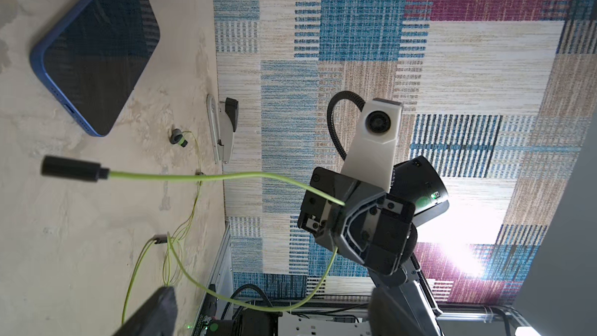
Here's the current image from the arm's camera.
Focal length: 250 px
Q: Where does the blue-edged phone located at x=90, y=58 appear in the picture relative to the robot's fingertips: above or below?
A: Above
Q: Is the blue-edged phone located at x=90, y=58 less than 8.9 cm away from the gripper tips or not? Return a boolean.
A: False
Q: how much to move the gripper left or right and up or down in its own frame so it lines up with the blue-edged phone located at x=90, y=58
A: 13.8 cm to the left, then 6.7 cm up
